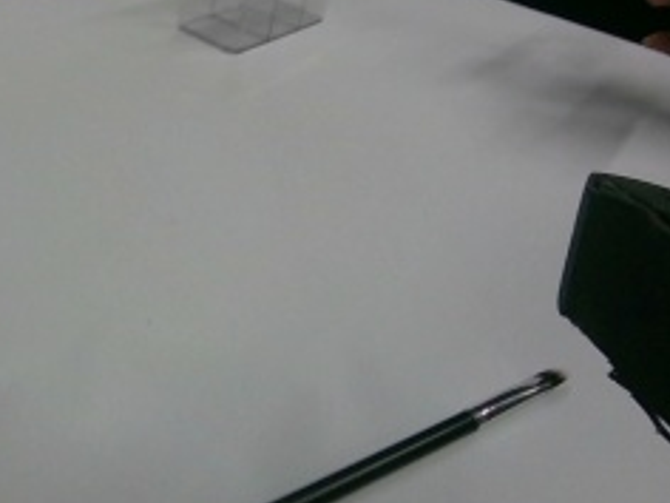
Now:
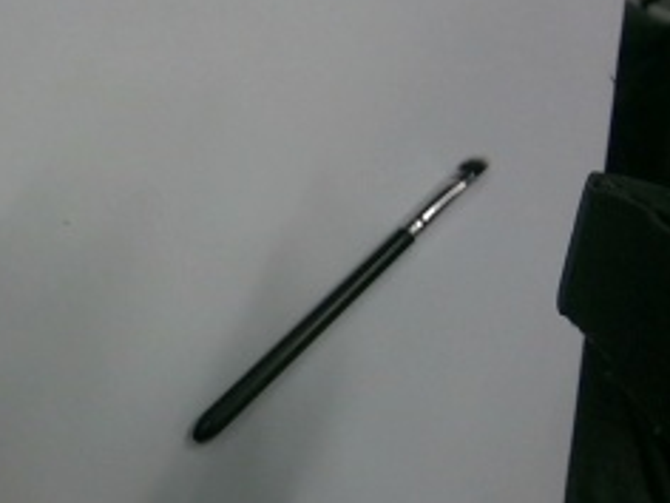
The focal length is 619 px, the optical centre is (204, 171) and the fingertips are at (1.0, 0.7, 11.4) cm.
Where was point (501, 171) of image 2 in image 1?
[581, 389]
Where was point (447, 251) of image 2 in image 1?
[513, 446]
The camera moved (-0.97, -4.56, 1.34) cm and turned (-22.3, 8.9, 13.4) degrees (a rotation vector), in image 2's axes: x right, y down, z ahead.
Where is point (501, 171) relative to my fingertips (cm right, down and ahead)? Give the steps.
Same point in image 1: (581, 389)
Lens distortion: small
Without the rotation = (581, 389) rotated by (22.3, -8.9, -13.4) degrees = (459, 63)
Parallax in y = 63 - 171 = -108 px
Pixels from centre = 63 - 171 = -108 px
Depth = (focal length * move down - pixels from centre * move ahead) / parallax = (619 * (-4.56) - (-108) * 1.34) / (-108) = (-2822.64 - (-144.72)) / (-108) = -2677.92 / (-108) = 24.8 cm
Right of the camera = (x - centre x) * depth / focal length = (501 - 204) * 24.8 / 619 = 11.9 cm
Down from the camera = (y - centre y) * depth / focal length = (171 - 171) * 24.8 / 619 = 0.0 cm
Offset = (right, down, depth) - fingertips = (11.9, 0.0, 24.8) - (1.0, 0.7, 11.4) = (10.9, -0.7, 13.4) cm
Between the fingers? no
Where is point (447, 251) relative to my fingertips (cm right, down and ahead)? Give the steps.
Same point in image 1: (513, 446)
Lens distortion: small
Without the rotation = (513, 446) rotated by (22.3, -8.9, -13.4) degrees = (406, 125)
Parallax in y = 125 - 251 = -126 px
Pixels from centre = 125 - 171 = -46 px
Depth = (focal length * move down - pixels from centre * move ahead) / parallax = (619 * (-4.56) - (-46) * 1.34) / (-126) = (-2822.64 - (-61.64)) / (-126) = -2761 / (-126) = 21.9 cm
Right of the camera = (x - centre x) * depth / focal length = (447 - 204) * 21.9 / 619 = 8.6 cm
Down from the camera = (y - centre y) * depth / focal length = (251 - 171) * 21.9 / 619 = 2.8 cm
Offset = (right, down, depth) - fingertips = (8.6, 2.8, 21.9) - (1.0, 0.7, 11.4) = (7.6, 2.1, 10.5) cm
Between the fingers? no
